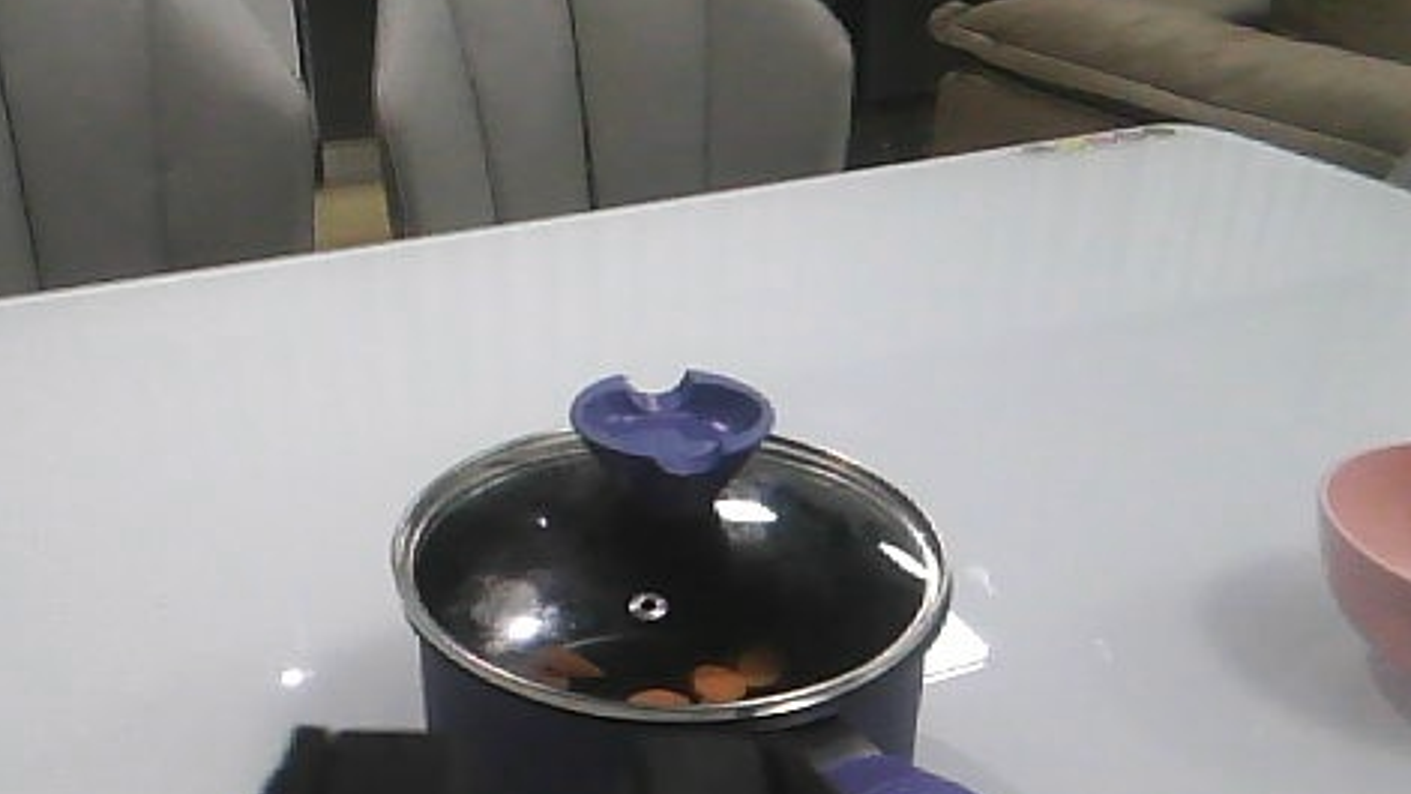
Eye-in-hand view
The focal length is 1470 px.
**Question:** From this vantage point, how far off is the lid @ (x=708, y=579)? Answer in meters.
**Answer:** 0.434 meters

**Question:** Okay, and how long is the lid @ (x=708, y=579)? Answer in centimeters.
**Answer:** 16.8 centimeters

